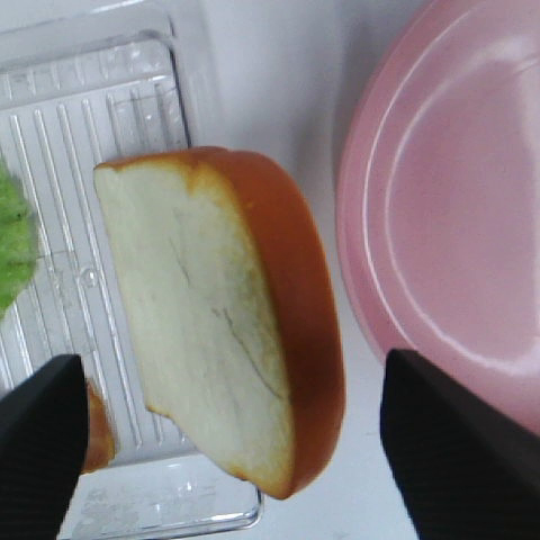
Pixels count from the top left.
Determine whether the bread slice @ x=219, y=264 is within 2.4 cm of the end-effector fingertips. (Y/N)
N
